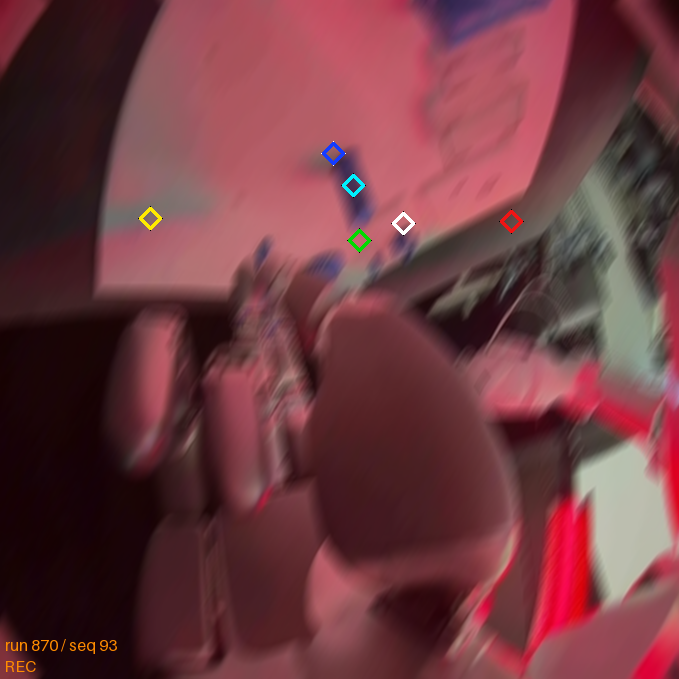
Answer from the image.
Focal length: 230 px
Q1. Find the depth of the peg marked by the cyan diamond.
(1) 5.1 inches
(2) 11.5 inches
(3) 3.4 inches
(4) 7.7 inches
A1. (1) 5.1 inches

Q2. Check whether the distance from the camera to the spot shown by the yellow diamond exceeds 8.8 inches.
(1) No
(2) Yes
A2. (1) No

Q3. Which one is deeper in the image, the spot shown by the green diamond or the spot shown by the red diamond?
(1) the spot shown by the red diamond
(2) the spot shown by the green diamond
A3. (1) the spot shown by the red diamond

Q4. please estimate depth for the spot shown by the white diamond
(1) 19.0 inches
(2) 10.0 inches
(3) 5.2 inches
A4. (2) 10.0 inches

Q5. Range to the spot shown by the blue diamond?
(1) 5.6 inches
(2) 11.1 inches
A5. (1) 5.6 inches

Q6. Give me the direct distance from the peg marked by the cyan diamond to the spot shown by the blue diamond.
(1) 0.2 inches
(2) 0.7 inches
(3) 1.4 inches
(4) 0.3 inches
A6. (3) 1.4 inches

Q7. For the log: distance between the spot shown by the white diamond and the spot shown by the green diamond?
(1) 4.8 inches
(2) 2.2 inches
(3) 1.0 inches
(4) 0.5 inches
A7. (2) 2.2 inches

